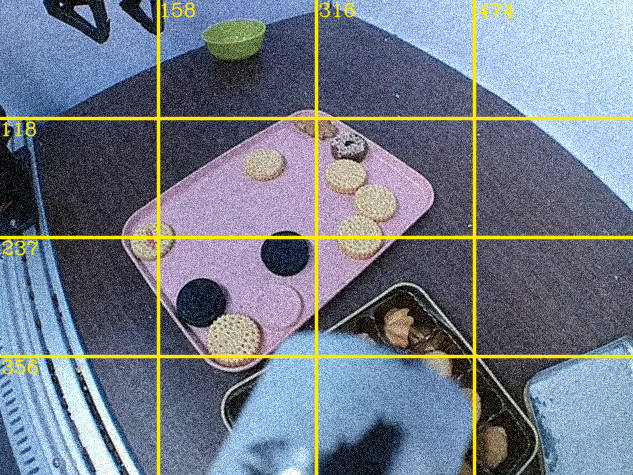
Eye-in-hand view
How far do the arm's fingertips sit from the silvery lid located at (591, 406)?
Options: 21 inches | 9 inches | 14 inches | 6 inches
14 inches
